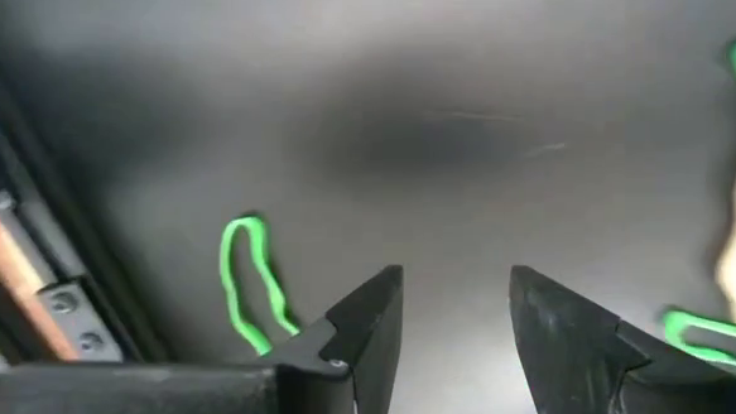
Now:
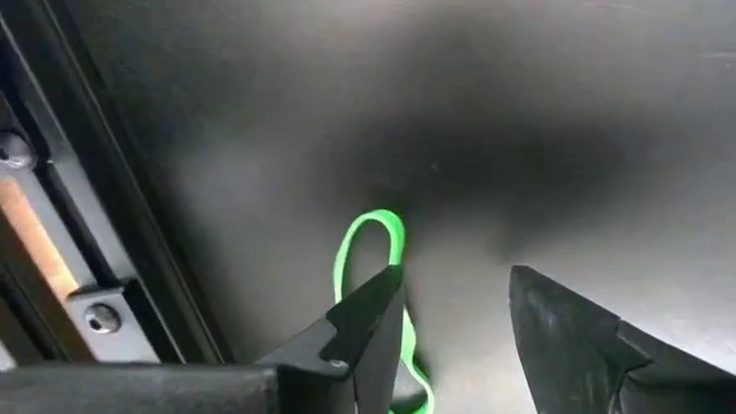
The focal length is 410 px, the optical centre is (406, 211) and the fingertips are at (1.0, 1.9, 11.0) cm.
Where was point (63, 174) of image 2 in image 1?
[33, 212]
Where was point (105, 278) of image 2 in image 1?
[64, 276]
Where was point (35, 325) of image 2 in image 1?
[7, 322]
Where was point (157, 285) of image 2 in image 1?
[100, 279]
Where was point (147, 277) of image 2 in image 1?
[94, 273]
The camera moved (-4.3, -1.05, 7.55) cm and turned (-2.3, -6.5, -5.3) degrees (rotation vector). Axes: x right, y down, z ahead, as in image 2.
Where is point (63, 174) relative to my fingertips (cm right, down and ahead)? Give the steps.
Match in image 1: (33, 212)
Lens distortion: small
Without the rotation = (33, 212) rotated by (2.3, 6.5, 5.3) degrees = (112, 167)
Disparity in x = 112 - 63 = 49 px
Pixels from centre = 112 - 406 = -294 px
Depth = (focal length × move right - pixels from centre × move ahead) / disparity = (410 × (-4.3) - (-294) × 7.55) / 49 = (-1763 - (-2219.7)) / 49 = 456.7 / 49 = 9.3 cm
Right of the camera ≈ -7.9 cm
Down from the camera ≈ -0.8 cm
Offset = (right, down, depth) - fingertips = (-7.9, -0.8, 9.3) - (1.0, 1.9, 11.0) = (-8.9, -2.7, -1.7) cm
Would closing now pinch that exact spot? no
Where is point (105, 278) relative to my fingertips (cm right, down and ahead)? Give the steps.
Match in image 1: (64, 276)
Lens distortion: small
Without the rotation = (64, 276) rotated by (2.3, 6.5, 5.3) degrees = (134, 228)
Disparity in y = 228 - 278 = -50 px
Pixels from centre = 228 - 211 = 17 px
Depth = (focal length × move down - pixels from centre × move ahead) / disparity = (410 × (-1.05) - 17 × 7.55) / (-50) = (-430.5 - 128.35) / (-50) = -558.85 / (-50) = 11.2 cm
Right of the camera = (x - centre x) × depth / focal length = (105 - 406) × 11.2 / 410 = -8.2 cm
Down from the camera = (y - centre y) × depth / focal length = (278 - 211) × 11.2 / 410 = 1.8 cm
Offset = (right, down, depth) - fingertips = (-8.2, 1.8, 11.2) - (1.0, 1.9, 11.0) = (-9.2, -0.1, 0.2) cm
Would closing now pinch that exact spot? no
